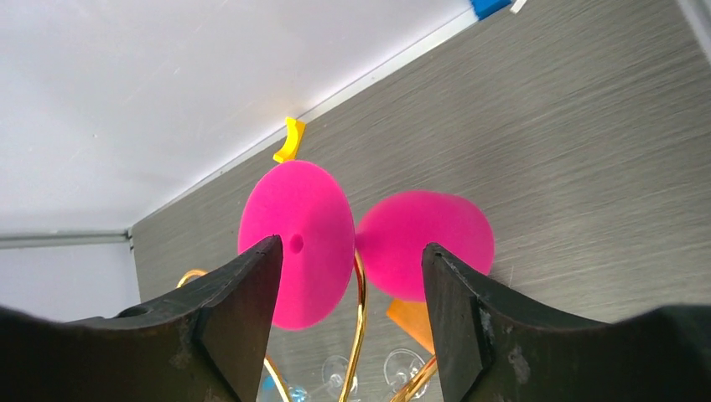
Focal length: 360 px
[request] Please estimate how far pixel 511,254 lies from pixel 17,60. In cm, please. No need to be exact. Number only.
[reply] 57
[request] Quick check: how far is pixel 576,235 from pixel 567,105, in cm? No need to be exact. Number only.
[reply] 15
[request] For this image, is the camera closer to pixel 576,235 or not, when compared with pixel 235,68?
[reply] yes
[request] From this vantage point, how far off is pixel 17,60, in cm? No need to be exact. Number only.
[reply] 37
